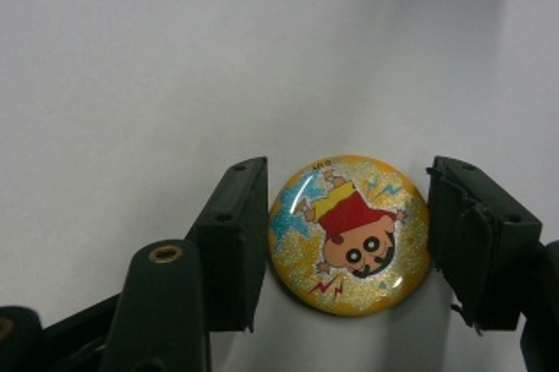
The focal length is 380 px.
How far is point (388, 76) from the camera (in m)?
0.133
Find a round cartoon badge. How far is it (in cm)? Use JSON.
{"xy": [348, 214], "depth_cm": 9.2}
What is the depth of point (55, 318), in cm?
10.0
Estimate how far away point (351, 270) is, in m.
0.087
